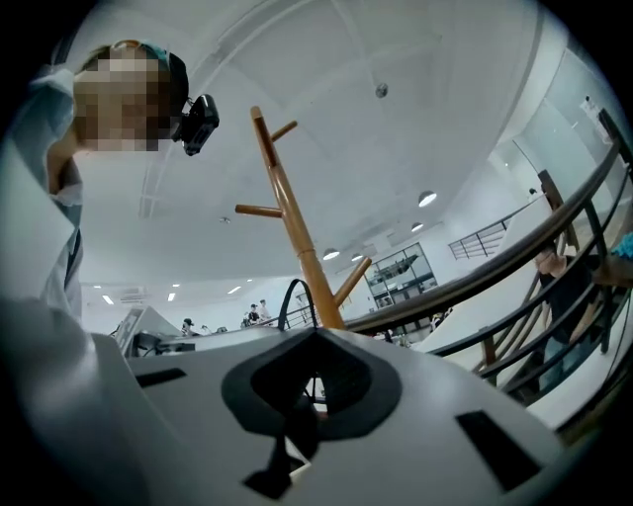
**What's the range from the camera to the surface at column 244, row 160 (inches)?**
79.9 inches

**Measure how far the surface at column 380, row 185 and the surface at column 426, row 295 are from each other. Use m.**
3.850 metres

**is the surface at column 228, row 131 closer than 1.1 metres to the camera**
No

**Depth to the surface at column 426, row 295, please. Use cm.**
43.1 centimetres

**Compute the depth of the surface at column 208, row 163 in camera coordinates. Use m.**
1.786 metres

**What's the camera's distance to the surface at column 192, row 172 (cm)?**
176.5 centimetres

